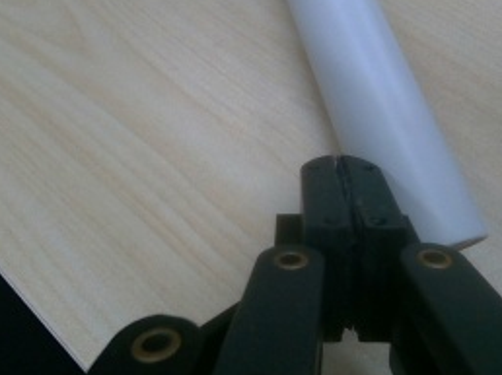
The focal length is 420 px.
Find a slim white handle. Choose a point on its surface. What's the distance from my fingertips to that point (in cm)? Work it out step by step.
Where the fingertips would meet: at (330, 185), depth ≈ 11.2 cm
Slim white handle: at (388, 133), depth ≈ 11.0 cm
Forward = object depth - fingertip depth = 11.0 - 11.2 = -0.2 cm
Right of the fingertips ≈ 1.5 cm
Down from the fingertips ≈ -1.4 cm
Distance = √(forward² + right² + down²) = √((-0.2)² + 1.5² + (-1.4)²) = 2.1 cm
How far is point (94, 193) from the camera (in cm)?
12.5
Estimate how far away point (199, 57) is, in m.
0.141
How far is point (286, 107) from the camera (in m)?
0.133
